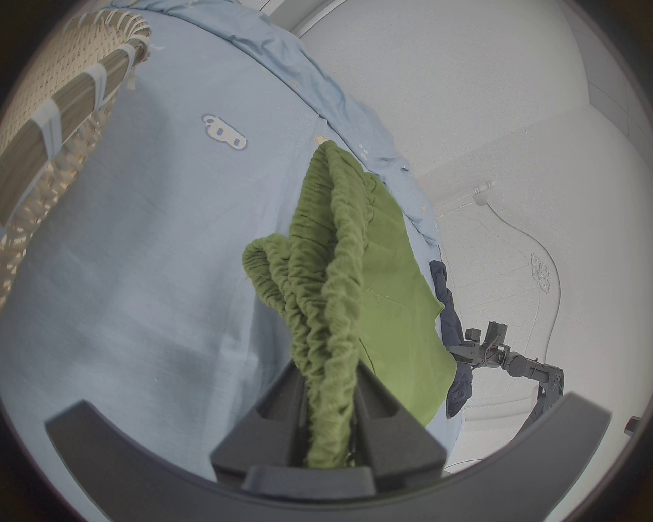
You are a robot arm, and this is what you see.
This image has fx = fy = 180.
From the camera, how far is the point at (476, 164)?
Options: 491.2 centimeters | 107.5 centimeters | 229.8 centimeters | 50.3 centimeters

107.5 centimeters

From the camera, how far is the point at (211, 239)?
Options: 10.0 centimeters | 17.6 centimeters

10.0 centimeters

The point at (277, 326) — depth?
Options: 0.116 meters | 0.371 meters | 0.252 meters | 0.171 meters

0.116 meters

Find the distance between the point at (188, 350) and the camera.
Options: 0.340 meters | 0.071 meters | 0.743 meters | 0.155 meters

0.071 meters

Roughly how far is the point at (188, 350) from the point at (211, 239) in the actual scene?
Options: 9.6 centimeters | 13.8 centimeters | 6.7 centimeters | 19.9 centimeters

6.7 centimeters

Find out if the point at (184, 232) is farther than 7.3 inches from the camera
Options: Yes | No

No

